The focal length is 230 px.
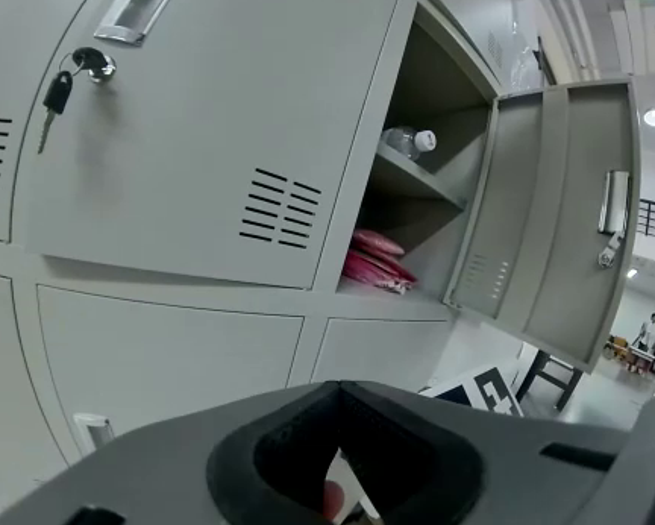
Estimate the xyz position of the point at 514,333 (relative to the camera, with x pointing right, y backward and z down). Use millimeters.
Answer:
(270, -265, 101)

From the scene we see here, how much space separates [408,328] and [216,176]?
0.33m

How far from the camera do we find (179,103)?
136mm

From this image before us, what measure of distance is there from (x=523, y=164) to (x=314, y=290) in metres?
0.40

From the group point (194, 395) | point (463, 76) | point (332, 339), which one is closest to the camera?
point (194, 395)

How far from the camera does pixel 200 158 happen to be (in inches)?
6.19

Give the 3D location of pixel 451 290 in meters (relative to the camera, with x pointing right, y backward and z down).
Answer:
(0.225, -0.383, 0.051)

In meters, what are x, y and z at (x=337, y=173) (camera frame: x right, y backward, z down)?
(0.010, -0.223, -0.090)

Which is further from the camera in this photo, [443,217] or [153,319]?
[443,217]

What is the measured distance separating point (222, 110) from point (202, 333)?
196mm

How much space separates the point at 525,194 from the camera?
0.29 m

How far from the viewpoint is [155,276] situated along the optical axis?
0.550 feet

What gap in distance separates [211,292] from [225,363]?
81 millimetres

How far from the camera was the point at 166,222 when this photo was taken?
6.15 inches

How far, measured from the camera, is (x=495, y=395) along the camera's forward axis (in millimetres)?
132

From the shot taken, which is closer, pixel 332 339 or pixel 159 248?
pixel 159 248

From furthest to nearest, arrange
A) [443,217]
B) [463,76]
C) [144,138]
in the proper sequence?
[443,217] → [463,76] → [144,138]

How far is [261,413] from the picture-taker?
0.07 metres

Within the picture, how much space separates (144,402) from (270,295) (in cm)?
18.2

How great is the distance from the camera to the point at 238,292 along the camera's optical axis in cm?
20.6

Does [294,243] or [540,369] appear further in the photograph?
[540,369]

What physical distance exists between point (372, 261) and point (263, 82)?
306 millimetres

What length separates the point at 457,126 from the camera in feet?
1.50
